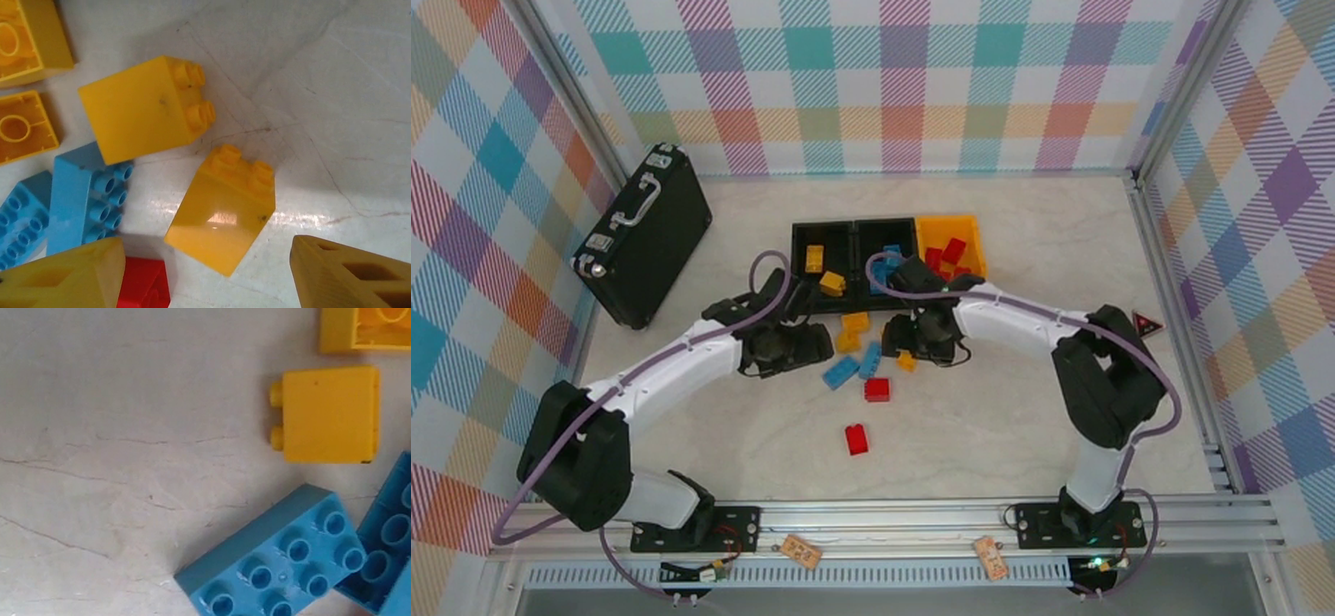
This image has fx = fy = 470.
State how much farther from the camera the spot at pixel [265, 481] is than the spot at pixel [102, 313]. Answer: 1.1 in
Is the blue brick at [275, 572] at less than 9 in from the camera? Answer: yes
How much distance separates the camera from the spot at pixel [333, 327]? Answer: 6.6 in
Estimate how far from the lens the spot at pixel [336, 357] is. Answer: 7.2 in
Tell me the distance between the camera and the spot at pixel [194, 600]. Answer: 6.1 in
